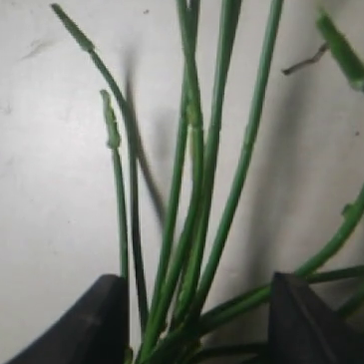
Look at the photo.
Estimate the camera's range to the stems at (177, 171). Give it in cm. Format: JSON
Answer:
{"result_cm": 15.5}
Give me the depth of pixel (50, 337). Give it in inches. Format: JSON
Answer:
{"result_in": 3.4}
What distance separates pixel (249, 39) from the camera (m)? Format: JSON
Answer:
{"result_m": 0.145}
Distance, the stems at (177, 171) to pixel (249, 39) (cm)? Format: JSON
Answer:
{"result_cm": 4.5}
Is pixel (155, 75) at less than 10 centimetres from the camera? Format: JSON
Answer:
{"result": false}
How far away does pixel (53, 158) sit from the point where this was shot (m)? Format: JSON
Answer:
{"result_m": 0.185}
